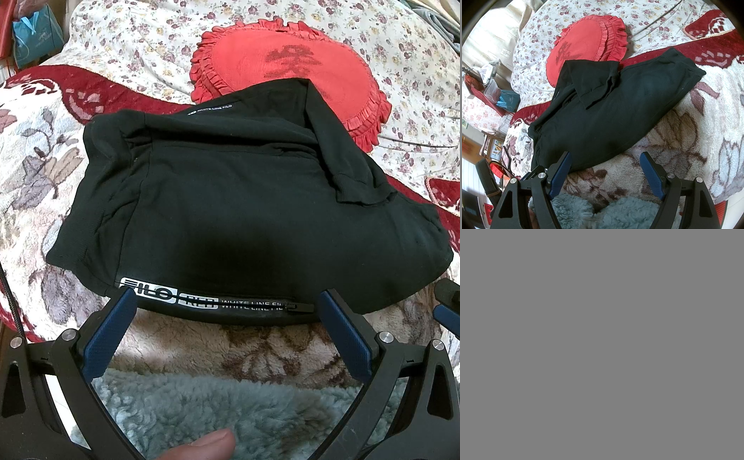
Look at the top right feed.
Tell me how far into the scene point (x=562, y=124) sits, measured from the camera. Point (x=562, y=124) sits about 11.5 inches away.
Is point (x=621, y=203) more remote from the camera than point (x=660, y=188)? Yes.
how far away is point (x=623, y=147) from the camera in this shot It's about 6.6 inches away.
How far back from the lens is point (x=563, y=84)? The depth is 14.7 inches.
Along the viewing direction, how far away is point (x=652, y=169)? It's about 3.2 inches away.
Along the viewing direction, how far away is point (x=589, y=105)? About 9.7 inches from the camera.
